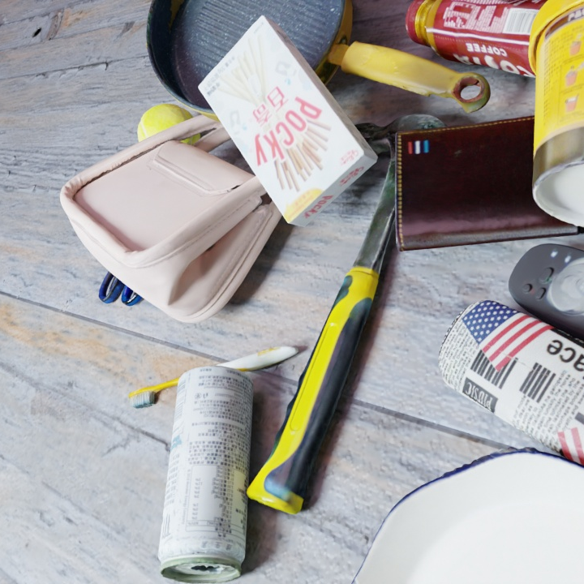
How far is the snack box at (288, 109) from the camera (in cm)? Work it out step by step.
Edge pixels: (228, 51), (337, 197)
Physical size across the view ≈ 14.8 cm
Apparent size = √((337 − 228)² + (197 − 51)²) = 182 px
Focal length ≈ 740 px
Distance from the camera = focal length × physical size / apparent size = 740 × 14.8 / 182 = 60.2 cm
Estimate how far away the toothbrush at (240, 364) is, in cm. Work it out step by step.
Edge pixels: (130, 402), (297, 347)
Physical size across the view ≈ 14.7 cm
Apparent size = √((297 − 130)² + (402 − 347)²) = 176 px
Distance from the camera = focal length × physical size / apparent size = 740 × 14.7 / 176 = 61.8 cm
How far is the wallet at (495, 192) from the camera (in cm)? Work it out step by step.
Edge pixels: (397, 229), (578, 229)
Physical size across the view ≈ 12.6 cm
Apparent size = 578 − 397 = 181 px
Distance from the camera = focal length × physical size / apparent size = 740 × 12.6 / 181 = 51.5 cm
